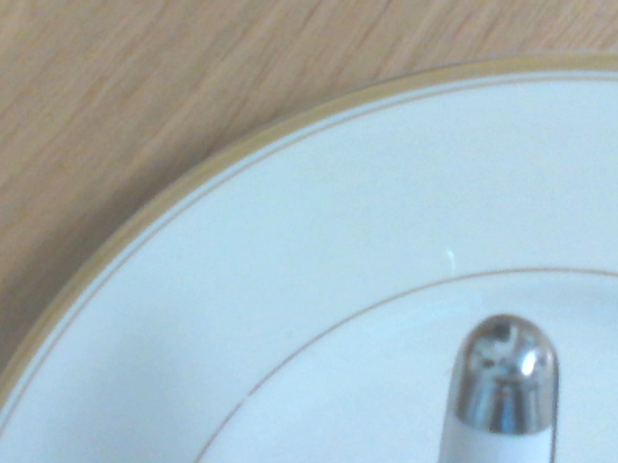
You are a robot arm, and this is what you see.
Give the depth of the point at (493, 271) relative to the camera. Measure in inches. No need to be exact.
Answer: ~8 in
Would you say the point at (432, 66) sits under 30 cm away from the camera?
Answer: yes
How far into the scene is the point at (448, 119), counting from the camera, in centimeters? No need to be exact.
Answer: ~19 cm
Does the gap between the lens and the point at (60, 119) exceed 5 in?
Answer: yes
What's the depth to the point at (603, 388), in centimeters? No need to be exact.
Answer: ~19 cm
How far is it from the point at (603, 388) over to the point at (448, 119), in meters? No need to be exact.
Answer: ~0.06 m
